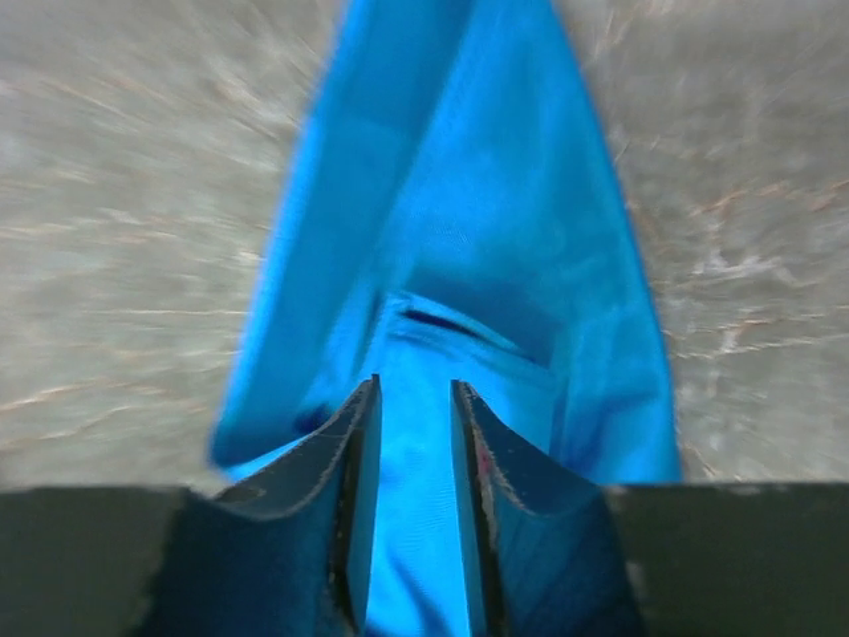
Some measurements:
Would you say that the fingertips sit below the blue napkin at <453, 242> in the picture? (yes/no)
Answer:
Yes.
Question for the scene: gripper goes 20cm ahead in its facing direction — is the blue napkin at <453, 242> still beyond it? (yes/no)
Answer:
No.
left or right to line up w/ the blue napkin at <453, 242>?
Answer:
Right.
